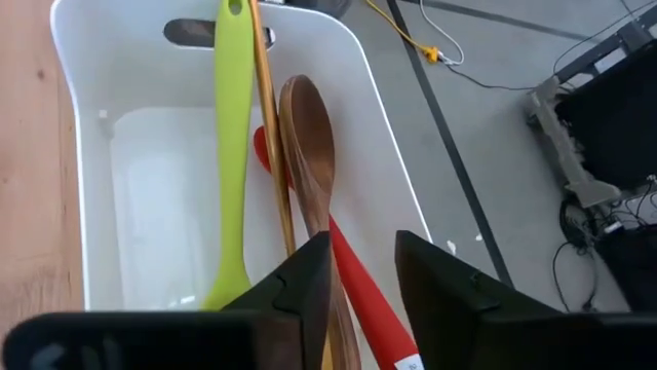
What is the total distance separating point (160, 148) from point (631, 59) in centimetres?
217.1

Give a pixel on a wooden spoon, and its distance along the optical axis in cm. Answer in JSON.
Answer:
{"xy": [309, 135], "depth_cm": 16.4}

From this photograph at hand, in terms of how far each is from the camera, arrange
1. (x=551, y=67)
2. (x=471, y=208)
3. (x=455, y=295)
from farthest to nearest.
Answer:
(x=551, y=67), (x=471, y=208), (x=455, y=295)

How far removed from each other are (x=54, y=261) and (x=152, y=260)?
41 mm

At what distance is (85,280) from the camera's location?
110 mm

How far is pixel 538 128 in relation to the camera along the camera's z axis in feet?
6.416

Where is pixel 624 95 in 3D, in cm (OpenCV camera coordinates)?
(141.8, -44.9, 159.3)

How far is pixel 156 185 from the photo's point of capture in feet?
0.602

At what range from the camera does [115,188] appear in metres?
0.175

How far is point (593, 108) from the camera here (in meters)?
1.710

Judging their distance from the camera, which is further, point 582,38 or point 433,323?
point 582,38

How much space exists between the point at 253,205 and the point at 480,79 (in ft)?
6.776

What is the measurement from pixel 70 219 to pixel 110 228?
0.078 feet

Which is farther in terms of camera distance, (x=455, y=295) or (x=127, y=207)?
(x=127, y=207)

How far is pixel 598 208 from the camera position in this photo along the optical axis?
180.4 centimetres

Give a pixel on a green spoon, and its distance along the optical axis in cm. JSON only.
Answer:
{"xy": [233, 135], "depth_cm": 14.3}

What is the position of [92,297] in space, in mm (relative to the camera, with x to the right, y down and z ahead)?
(-84, 38, 116)

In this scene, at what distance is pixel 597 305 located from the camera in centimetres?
160.4

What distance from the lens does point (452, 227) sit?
1410 millimetres

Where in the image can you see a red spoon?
(354, 299)
